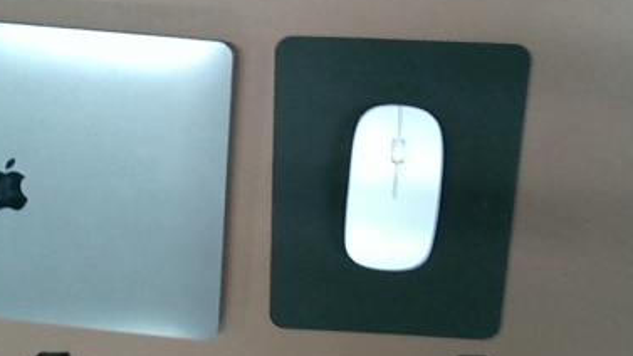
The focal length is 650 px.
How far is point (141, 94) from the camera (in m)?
0.426
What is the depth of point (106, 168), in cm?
44.0
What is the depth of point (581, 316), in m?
0.458
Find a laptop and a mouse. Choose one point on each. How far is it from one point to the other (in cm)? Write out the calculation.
Laptop: at (2, 170), depth ≈ 44.3 cm
Mouse: at (397, 145), depth ≈ 41.8 cm
Offset in the image plane ≈ 26.6 cm
Depth offset = 44.3 - 41.8 = 2.5 cm
Straight-line distance = √(offset in the image plane² + depth offset²) = √(26.6² + 2.5²) = 26.7 cm
